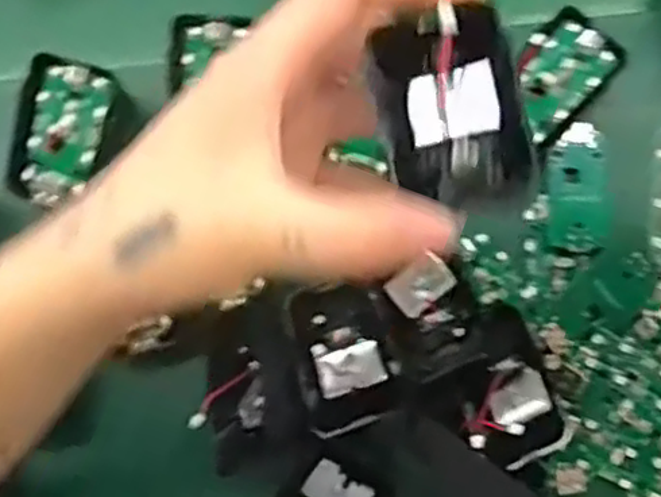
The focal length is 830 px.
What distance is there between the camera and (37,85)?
0.411 meters

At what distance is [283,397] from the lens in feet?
1.309

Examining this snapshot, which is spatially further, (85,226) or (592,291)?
(592,291)

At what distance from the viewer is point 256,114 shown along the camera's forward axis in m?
0.249

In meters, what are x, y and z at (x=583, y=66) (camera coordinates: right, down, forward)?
(0.122, -0.088, 0.387)

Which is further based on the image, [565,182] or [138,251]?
[565,182]

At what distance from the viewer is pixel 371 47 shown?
0.265 meters

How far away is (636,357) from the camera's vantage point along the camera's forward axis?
15.15 inches

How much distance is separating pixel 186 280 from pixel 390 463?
0.173 m

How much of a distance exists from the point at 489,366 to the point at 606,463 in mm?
73

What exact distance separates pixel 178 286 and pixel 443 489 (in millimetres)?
190

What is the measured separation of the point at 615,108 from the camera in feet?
1.418

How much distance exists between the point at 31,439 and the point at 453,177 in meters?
0.164

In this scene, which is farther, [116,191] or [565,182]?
[565,182]

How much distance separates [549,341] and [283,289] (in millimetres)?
130

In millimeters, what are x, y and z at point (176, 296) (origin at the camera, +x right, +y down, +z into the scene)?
(-43, 13, 249)

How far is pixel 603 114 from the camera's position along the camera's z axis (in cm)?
43.4

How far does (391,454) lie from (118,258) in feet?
0.597

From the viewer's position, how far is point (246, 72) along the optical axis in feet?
0.824

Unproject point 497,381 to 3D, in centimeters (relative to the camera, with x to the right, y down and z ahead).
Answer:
(7.8, 6.2, 39.1)

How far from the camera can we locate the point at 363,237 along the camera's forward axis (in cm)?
22.7
